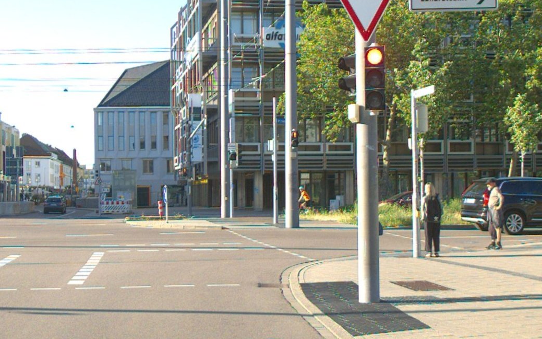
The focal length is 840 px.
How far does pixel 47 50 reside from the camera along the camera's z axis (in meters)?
33.1

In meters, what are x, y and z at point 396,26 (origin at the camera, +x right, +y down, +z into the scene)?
(8.35, -9.11, 57.89)

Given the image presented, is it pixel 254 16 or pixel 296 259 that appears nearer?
pixel 296 259

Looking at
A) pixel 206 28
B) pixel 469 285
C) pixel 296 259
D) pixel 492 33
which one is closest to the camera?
pixel 469 285

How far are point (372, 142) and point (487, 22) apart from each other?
13347mm

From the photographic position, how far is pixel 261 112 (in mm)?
66170

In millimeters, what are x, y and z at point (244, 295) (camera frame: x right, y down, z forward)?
(-369, 1707, 11950)

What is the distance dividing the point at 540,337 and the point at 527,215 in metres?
20.0

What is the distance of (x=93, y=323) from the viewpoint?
941 cm

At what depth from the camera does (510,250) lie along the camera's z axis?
811 inches

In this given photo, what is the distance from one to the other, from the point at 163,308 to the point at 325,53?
51542mm

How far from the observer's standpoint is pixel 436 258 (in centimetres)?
1809

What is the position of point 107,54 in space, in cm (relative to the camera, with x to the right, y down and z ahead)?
(-664, -448, 3386)

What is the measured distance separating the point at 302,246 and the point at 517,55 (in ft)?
132

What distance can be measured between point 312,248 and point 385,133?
48.0 metres

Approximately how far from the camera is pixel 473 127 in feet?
229

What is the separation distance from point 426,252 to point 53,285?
9851 mm

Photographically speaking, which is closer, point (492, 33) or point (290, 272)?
point (290, 272)

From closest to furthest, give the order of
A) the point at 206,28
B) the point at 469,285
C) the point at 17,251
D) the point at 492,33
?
the point at 469,285 → the point at 17,251 → the point at 492,33 → the point at 206,28

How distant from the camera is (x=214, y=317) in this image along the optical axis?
983 cm

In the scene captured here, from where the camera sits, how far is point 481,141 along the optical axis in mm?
71012

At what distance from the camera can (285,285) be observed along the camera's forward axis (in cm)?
1344

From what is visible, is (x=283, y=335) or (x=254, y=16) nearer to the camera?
(x=283, y=335)
